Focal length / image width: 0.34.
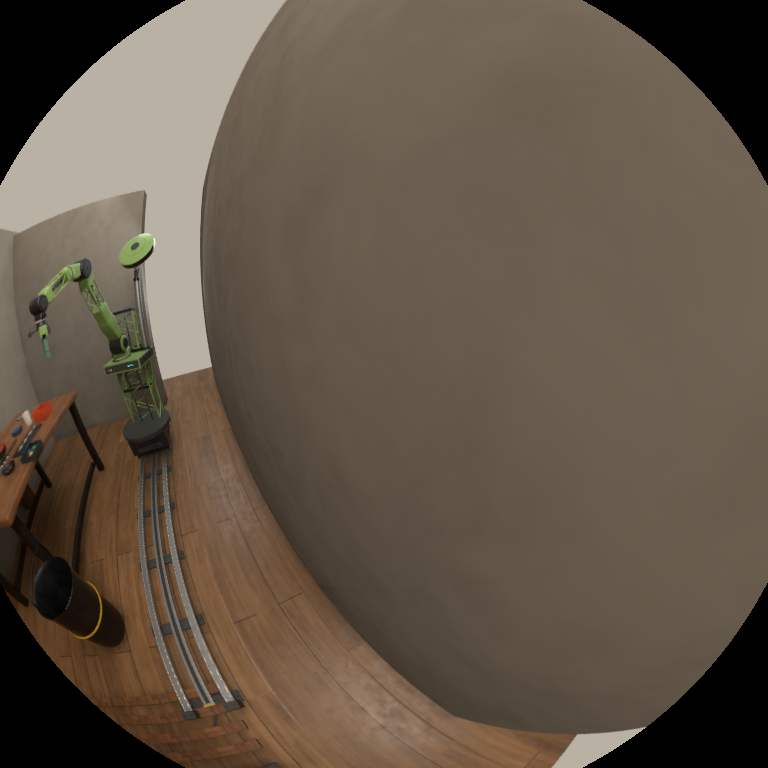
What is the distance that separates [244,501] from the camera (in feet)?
4.485

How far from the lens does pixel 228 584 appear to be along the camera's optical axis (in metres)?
0.850

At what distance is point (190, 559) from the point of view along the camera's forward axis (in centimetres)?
90.2

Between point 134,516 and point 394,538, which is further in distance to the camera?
point 134,516

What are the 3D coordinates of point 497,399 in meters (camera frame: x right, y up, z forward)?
(0.054, -0.007, 0.117)

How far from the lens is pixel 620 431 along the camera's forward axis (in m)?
0.072

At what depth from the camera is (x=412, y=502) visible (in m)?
0.191

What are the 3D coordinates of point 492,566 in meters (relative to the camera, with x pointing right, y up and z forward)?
(0.075, -0.126, 0.139)

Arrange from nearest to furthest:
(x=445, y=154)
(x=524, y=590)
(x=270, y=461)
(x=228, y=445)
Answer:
(x=445, y=154), (x=524, y=590), (x=270, y=461), (x=228, y=445)

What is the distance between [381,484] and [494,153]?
24.6cm

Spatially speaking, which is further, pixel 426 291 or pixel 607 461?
pixel 426 291

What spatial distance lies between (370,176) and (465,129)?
0.076m

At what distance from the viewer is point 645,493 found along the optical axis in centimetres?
6.3

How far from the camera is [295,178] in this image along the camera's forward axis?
0.212 m

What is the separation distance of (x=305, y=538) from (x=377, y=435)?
651 mm

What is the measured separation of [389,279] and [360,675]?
1.293 meters

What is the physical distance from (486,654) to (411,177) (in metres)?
0.433

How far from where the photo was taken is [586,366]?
8.0 centimetres

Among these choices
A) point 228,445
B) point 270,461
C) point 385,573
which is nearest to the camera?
point 385,573

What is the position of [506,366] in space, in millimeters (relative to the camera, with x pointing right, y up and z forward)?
(56, 8, 109)

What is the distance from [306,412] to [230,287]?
53.6cm

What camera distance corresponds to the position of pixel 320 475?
13.54 inches

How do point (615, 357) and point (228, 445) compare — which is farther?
point (228, 445)
